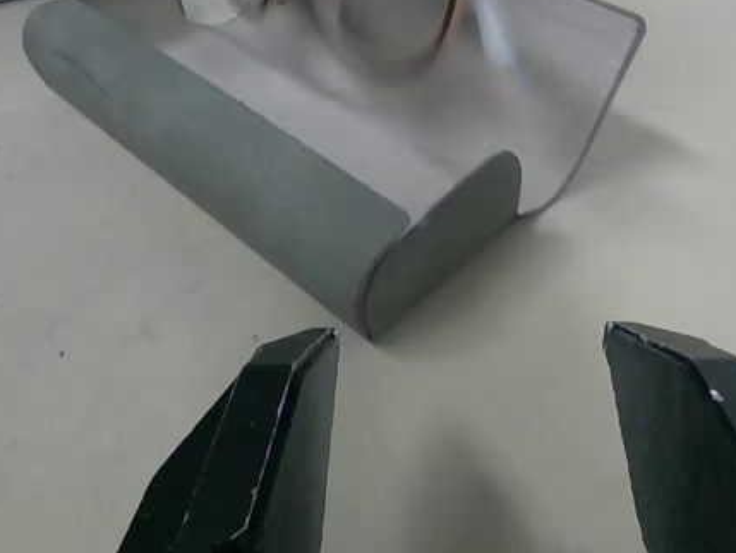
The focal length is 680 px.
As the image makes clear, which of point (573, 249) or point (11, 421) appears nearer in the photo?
point (11, 421)

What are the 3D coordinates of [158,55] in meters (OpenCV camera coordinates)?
(-0.056, -0.059, 0.182)

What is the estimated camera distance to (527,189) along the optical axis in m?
0.19

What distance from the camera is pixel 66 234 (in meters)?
0.18

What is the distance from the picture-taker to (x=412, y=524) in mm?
126

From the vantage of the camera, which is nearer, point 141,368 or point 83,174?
point 141,368

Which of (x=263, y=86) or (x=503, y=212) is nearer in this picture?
(x=503, y=212)

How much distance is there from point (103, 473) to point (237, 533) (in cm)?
8.2

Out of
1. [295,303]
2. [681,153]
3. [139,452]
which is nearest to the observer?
[139,452]

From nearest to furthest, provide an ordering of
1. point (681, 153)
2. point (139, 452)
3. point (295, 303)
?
point (139, 452) < point (295, 303) < point (681, 153)

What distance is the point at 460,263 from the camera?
6.75 inches

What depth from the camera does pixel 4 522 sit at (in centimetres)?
12.6

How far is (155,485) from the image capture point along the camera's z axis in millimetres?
68

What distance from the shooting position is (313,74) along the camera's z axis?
233 millimetres

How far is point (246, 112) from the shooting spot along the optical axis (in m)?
0.17

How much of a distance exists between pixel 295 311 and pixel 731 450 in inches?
4.33

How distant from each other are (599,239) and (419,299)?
0.183ft

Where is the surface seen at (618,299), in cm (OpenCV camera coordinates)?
(6.2, 0.6, 16.7)

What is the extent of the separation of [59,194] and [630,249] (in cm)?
15.6

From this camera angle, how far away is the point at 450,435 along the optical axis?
140 millimetres

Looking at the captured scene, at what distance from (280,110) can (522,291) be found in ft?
0.33

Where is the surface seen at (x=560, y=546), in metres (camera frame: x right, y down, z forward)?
(0.036, 0.050, 0.124)
